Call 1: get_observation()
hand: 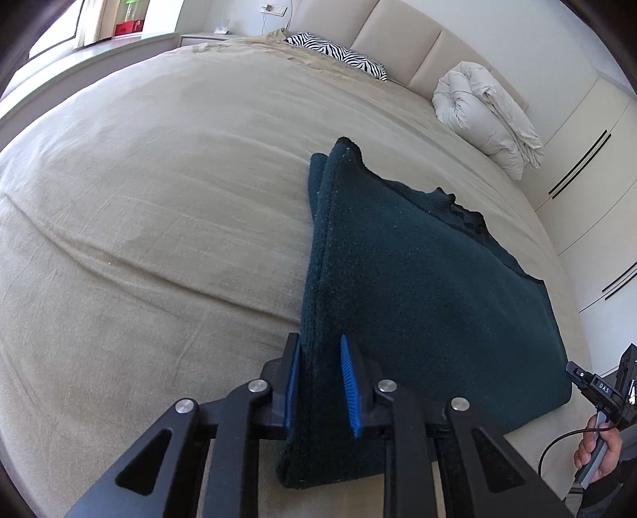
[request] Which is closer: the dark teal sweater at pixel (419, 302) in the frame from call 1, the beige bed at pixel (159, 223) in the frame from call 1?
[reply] the beige bed
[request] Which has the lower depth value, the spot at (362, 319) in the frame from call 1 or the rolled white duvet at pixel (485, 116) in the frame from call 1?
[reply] the spot at (362, 319) in the frame from call 1
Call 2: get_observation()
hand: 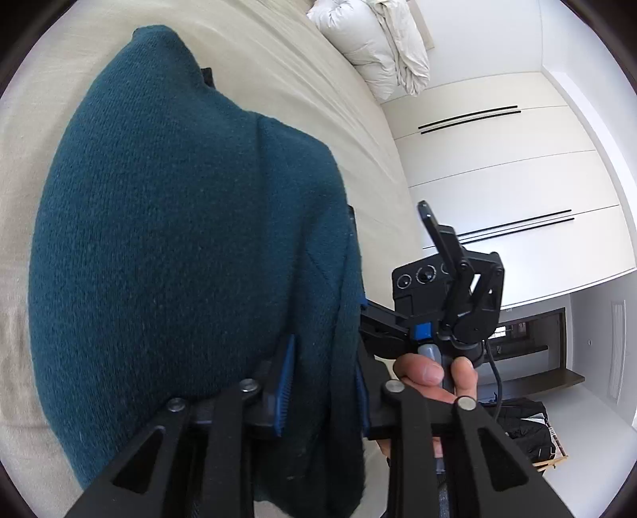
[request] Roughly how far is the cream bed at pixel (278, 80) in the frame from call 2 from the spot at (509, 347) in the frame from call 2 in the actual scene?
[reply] 4.637 m
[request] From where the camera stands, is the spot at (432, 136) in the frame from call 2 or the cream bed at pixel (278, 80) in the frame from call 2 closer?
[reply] the cream bed at pixel (278, 80) in the frame from call 2
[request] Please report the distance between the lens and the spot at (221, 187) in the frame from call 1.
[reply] 0.156 m
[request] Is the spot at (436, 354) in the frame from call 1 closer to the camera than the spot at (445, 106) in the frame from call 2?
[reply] yes
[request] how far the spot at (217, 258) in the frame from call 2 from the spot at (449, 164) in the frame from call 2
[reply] 1.969 m
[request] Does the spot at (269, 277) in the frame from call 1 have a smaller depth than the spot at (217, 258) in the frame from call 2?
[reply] no
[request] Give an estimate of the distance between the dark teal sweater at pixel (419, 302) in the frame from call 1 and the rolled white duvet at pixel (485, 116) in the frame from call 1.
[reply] 1.216 m
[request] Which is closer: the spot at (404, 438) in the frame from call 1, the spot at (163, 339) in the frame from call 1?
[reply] the spot at (404, 438) in the frame from call 1
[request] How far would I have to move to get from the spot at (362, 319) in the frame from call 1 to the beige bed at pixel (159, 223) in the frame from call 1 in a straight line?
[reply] 0.136 m
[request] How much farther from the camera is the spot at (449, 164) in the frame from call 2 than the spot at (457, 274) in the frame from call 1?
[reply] 1.349 m
